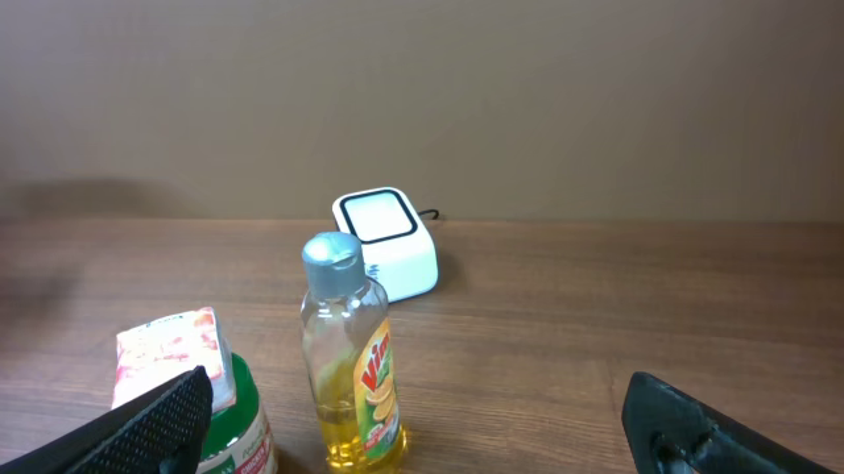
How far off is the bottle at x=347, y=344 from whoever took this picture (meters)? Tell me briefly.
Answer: Looks like 0.228 m.
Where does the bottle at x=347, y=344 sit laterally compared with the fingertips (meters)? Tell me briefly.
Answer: I'd say 0.038 m to the left.
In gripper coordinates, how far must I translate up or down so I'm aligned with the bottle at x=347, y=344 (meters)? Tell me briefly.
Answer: Shift 0.076 m down.
